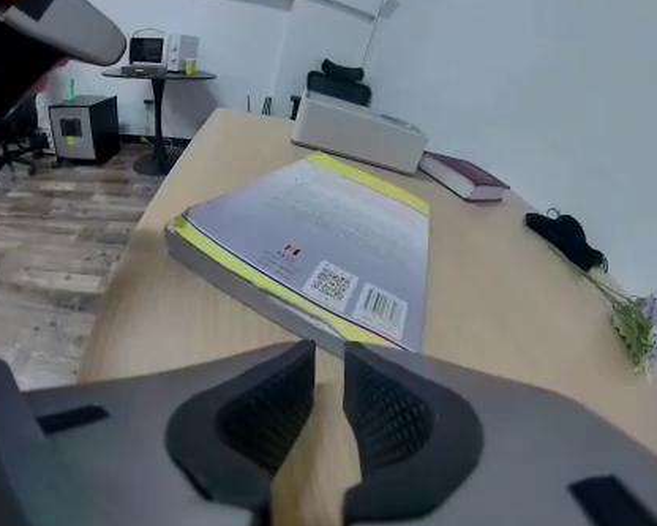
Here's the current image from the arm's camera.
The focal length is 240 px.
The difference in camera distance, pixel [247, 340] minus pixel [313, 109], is -0.22 m.
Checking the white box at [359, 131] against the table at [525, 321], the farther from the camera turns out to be the white box.
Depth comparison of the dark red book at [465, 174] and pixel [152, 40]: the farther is pixel [152, 40].
